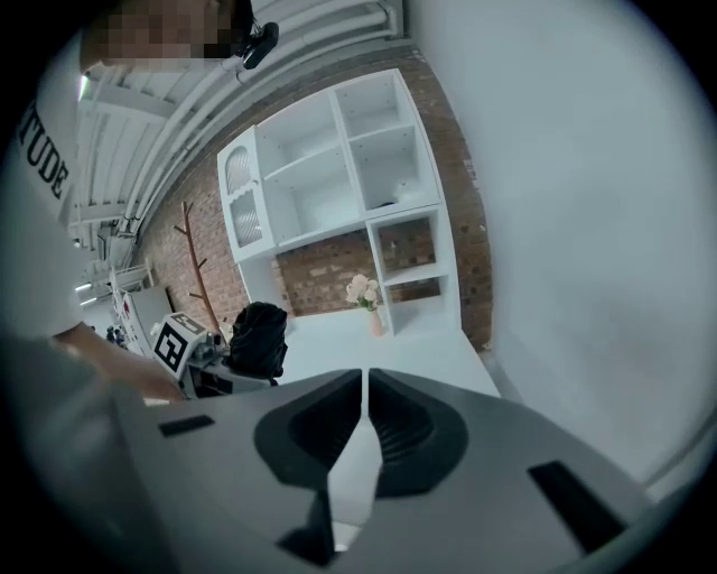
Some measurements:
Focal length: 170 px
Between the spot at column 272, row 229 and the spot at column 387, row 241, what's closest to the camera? the spot at column 272, row 229
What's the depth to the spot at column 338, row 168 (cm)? 73.0 centimeters
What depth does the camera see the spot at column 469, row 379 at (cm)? 40.6 centimeters
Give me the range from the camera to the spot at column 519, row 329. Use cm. 63.6 centimeters
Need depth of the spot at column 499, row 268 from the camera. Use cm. 76.2 centimeters
